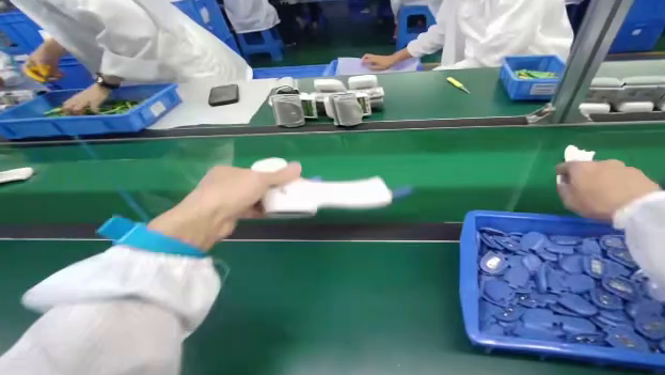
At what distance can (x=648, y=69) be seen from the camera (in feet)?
3.565

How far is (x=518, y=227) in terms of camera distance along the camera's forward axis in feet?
1.179

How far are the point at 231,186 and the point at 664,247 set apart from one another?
334 millimetres

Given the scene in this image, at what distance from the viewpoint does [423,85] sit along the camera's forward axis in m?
1.523

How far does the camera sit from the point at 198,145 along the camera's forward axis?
1.197 meters

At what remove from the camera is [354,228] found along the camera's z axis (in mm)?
626

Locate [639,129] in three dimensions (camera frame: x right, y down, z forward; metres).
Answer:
(0.630, -0.160, 0.607)

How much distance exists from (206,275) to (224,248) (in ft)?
0.641

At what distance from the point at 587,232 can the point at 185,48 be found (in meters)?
1.167

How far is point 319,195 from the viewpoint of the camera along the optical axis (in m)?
0.364

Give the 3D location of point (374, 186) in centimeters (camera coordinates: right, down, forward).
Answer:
(4.9, -0.1, 37.6)

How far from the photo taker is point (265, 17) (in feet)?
10.633

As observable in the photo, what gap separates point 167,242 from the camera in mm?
265

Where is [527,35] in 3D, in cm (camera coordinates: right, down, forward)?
(55.2, -57.0, 87.5)

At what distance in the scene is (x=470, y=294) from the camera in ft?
0.965
